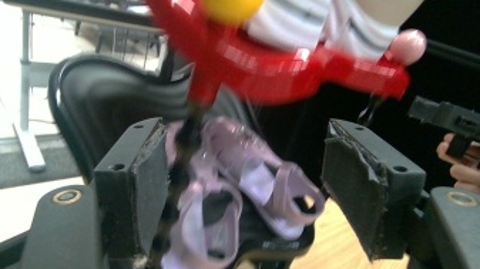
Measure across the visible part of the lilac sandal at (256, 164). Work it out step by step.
Real size ≈ 16.2 cm
Opposite edges: (215, 119), (308, 223)
Apparent size = √((308 − 215)² + (223 − 119)²) = 140 px
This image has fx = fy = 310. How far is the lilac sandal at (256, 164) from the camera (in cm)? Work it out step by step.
Depth = focal length × real size ÷ apparent size = 310 × 16.2 ÷ 140 = 35.9 cm
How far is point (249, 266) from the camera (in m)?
0.453
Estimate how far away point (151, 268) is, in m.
0.221
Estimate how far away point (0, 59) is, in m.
1.532
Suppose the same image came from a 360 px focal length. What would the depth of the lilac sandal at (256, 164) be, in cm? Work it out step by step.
Depth = focal length × real size ÷ apparent size = 360 × 16.2 ÷ 140 = 41.7 cm
